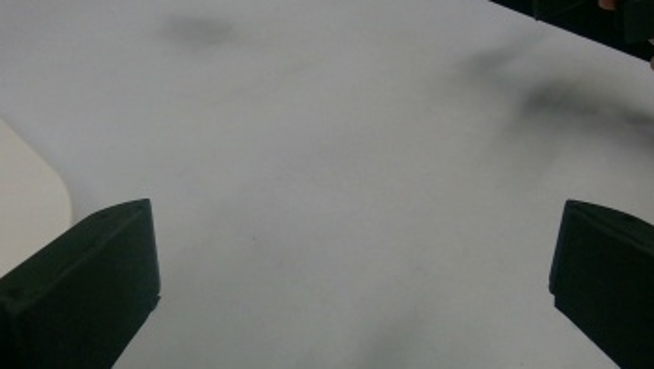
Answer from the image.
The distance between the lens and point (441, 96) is 0.321 m.
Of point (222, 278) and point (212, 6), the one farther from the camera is point (212, 6).
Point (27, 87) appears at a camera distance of 0.231 m.
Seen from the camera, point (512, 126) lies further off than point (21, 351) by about 0.256 m.
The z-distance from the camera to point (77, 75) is 0.248 m.
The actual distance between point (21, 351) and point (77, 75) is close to 0.243 m.
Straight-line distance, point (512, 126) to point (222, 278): 0.245 m.
